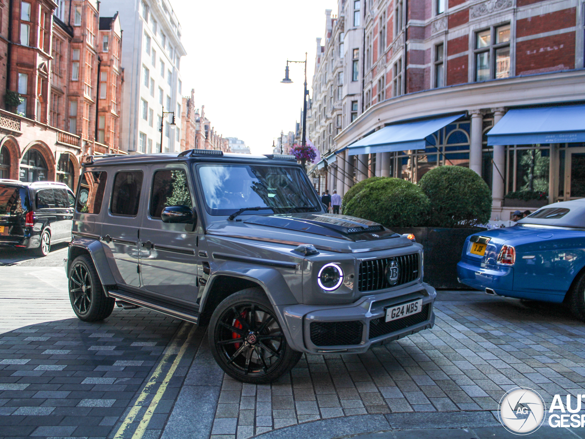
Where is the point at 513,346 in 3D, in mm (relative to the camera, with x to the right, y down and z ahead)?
(2430, 1393, 5071)

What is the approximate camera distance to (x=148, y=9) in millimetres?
55797

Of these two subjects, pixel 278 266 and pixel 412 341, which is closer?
pixel 278 266

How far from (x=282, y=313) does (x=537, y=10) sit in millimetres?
18127

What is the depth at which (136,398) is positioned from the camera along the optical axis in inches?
147

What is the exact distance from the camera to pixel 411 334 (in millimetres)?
4138

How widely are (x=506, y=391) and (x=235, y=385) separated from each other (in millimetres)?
2271

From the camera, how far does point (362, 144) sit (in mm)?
20589

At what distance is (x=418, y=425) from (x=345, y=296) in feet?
3.42

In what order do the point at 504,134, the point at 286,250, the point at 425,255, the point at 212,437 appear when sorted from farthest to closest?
the point at 504,134 > the point at 425,255 > the point at 286,250 > the point at 212,437

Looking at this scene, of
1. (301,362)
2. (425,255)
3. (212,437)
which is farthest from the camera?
(425,255)

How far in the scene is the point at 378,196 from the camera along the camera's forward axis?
850 centimetres

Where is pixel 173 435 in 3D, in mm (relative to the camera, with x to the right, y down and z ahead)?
(-820, 1483, 3161)

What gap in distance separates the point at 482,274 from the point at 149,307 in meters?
4.33

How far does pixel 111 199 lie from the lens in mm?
5615

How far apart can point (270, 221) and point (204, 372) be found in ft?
5.05

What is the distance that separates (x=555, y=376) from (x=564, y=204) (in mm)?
3593

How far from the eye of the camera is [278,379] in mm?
3880

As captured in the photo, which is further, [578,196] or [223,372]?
[578,196]

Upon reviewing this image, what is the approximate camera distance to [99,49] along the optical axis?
4155cm

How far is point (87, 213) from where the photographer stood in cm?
604

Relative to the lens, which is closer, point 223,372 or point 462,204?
point 223,372

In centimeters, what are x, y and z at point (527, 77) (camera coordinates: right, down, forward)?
(827, -499, 1629)
